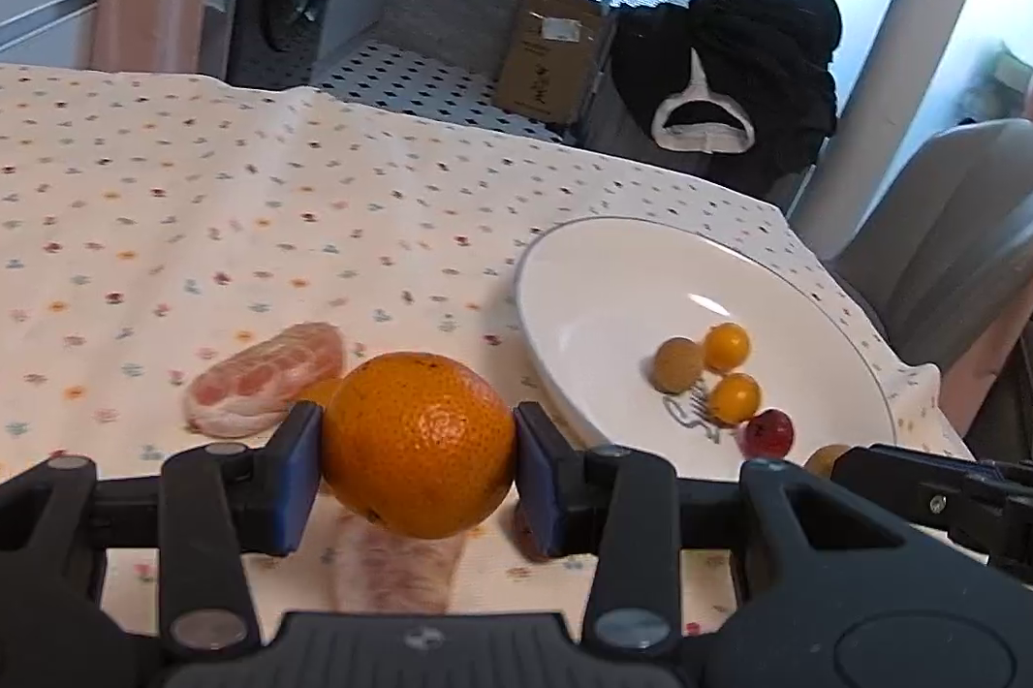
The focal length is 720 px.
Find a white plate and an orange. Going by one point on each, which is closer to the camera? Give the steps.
White plate: at (603, 288), depth ≈ 36.4 cm
Orange: at (415, 432), depth ≈ 13.0 cm
Compare the depths: 13.0 < 36.4
Answer: orange
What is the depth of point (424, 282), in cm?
35.7
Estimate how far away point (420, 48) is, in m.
2.784
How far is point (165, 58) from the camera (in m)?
1.214
